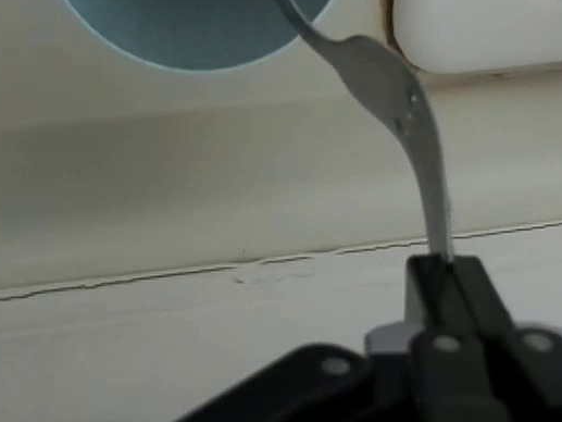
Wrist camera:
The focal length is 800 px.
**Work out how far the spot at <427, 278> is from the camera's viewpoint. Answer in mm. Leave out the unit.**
154

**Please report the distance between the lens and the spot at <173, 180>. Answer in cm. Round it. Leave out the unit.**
37

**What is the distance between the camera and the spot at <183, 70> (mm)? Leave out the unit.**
245

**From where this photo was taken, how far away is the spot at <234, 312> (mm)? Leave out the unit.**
343

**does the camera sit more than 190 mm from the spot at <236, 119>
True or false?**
True.

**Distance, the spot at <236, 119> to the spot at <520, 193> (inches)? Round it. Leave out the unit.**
6

